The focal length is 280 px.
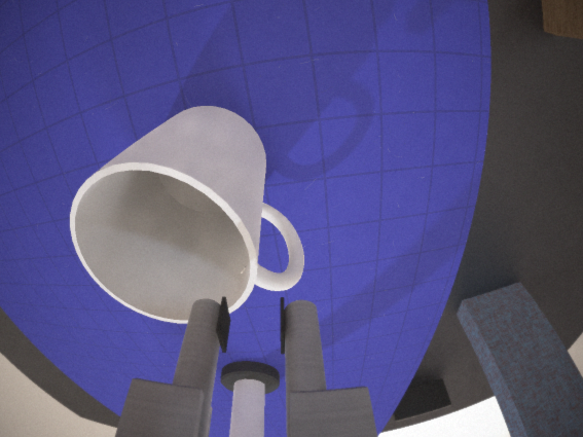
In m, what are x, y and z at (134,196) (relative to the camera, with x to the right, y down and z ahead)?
(-0.105, -0.014, 0.169)

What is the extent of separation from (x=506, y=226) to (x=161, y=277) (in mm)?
1650

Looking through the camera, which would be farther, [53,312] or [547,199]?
[547,199]

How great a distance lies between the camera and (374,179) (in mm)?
224

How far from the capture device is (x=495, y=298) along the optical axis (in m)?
1.46

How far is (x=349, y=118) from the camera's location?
0.20 metres

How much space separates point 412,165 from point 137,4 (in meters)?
0.25

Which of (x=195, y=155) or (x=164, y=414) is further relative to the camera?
(x=195, y=155)

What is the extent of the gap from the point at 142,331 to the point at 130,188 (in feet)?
0.86

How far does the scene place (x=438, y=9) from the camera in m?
0.15

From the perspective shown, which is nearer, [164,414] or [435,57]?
[164,414]

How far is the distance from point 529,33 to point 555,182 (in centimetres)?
84.7

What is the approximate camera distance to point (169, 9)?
0.14m

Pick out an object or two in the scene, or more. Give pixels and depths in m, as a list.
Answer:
- mug (177,225): 0.202 m

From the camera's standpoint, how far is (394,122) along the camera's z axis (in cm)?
19.9

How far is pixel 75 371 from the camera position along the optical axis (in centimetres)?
43.7

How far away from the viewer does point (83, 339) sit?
35.4cm

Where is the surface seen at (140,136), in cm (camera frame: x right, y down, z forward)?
(-11.8, -6.4, 19.4)
